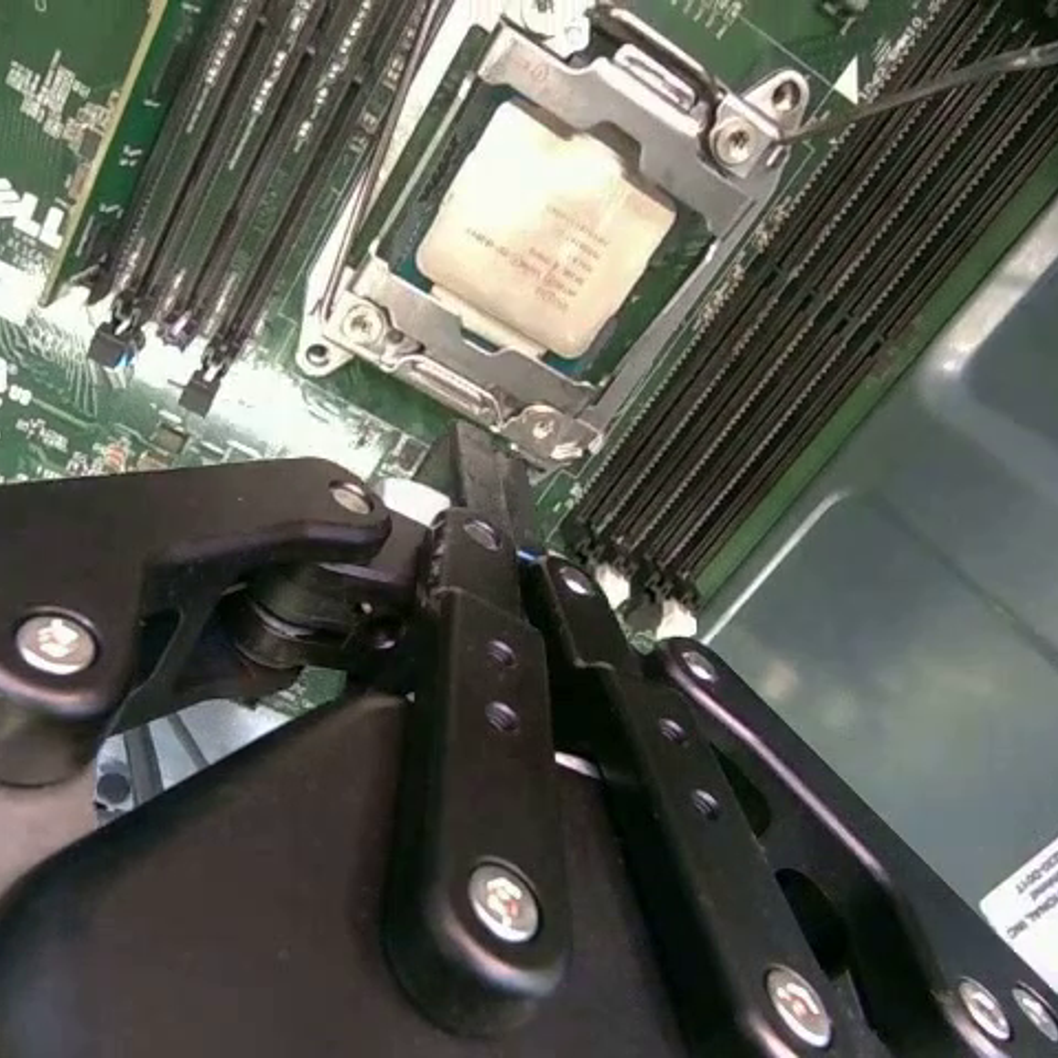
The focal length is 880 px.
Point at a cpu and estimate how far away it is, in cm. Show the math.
Position in the image: (543, 232)
Endpoints: (485, 329), (602, 139)
Span in the image = sqrt((602 - 485)^2 + (329 - 139)^2) = 223 px
Real span: about 4.4 cm
Distance from the camera = focal length * real span / span in the image = 880 * 4.4 / 223 = 17.4 cm
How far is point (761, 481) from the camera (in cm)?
21.2
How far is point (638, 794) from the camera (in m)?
0.085
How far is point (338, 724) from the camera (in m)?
0.082
